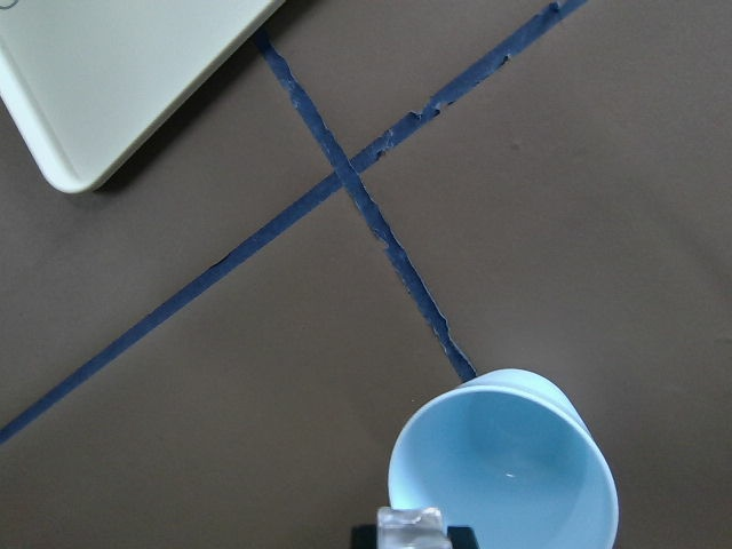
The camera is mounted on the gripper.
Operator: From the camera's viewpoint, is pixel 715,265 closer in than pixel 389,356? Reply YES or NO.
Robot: YES
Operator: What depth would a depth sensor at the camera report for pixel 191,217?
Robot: ~324 mm
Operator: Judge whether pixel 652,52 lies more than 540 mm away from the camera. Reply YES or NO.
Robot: NO
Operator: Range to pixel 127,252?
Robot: ~343 mm
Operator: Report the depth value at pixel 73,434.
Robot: ~367 mm
